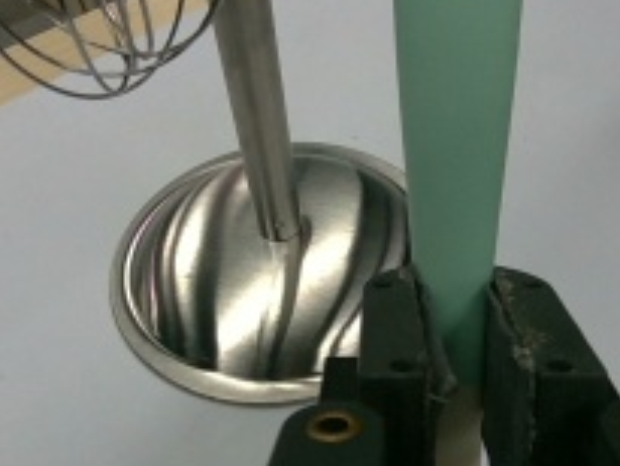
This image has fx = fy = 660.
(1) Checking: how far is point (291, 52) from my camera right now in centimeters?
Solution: Approximately 39.9 cm.
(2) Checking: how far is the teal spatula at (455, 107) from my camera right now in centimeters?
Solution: Approximately 7.2 cm.
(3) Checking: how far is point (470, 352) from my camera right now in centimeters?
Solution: Approximately 9.4 cm.
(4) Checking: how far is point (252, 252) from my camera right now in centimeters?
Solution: Approximately 27.7 cm.
